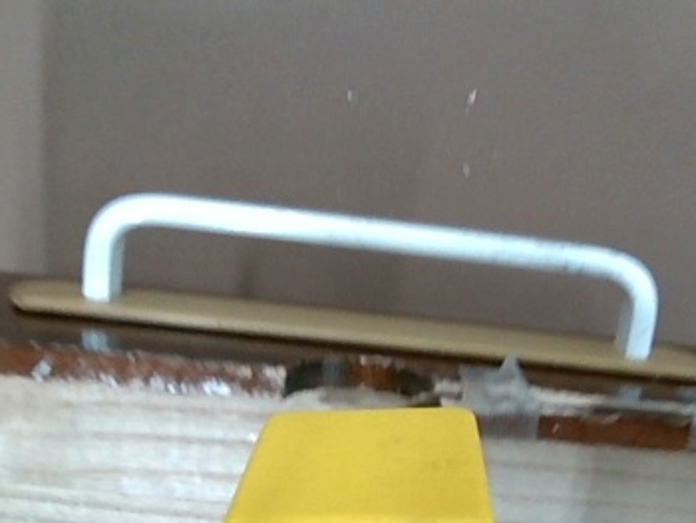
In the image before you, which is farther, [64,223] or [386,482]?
[64,223]

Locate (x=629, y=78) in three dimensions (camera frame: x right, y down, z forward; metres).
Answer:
(0.128, -0.083, 0.347)

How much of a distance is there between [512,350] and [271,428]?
7.6cm

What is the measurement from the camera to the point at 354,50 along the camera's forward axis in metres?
0.35

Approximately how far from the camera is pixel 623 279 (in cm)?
21.6

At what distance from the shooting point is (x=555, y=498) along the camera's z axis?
258 mm

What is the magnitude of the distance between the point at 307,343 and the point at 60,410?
10.0 centimetres

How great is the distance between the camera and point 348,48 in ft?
1.14

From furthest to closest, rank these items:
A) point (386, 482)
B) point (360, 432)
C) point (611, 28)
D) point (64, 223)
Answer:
point (64, 223), point (611, 28), point (360, 432), point (386, 482)

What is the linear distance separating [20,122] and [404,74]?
0.557 ft

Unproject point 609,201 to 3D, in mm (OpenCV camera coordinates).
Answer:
(124, -28, 360)

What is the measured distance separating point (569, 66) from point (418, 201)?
0.297 ft

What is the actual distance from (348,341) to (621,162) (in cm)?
20.3

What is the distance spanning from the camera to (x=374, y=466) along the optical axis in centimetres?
15.3

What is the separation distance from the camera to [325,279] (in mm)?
370

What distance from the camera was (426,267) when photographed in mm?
367

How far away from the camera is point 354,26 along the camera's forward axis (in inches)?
13.62

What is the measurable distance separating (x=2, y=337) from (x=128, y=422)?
7.8cm

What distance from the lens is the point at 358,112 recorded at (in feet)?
1.16

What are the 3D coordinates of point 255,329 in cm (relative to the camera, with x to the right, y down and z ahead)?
(-2.5, 1.9, 21.3)

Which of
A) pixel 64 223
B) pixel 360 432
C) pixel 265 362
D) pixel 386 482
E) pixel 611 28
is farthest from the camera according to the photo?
pixel 64 223

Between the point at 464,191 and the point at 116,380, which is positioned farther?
the point at 464,191
